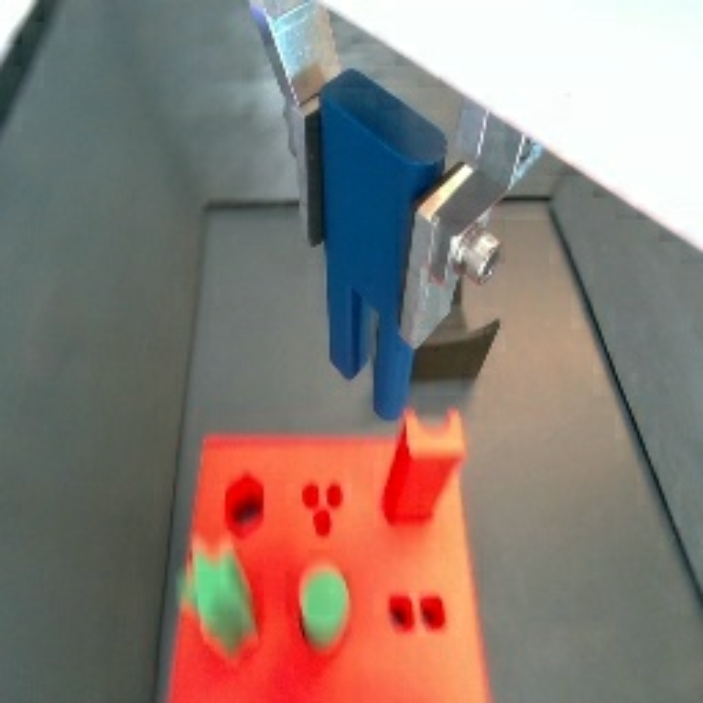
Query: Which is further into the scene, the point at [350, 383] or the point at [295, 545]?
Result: the point at [350, 383]
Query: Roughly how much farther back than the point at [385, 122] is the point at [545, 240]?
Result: 48.6 cm
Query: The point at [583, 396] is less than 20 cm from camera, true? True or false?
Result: false
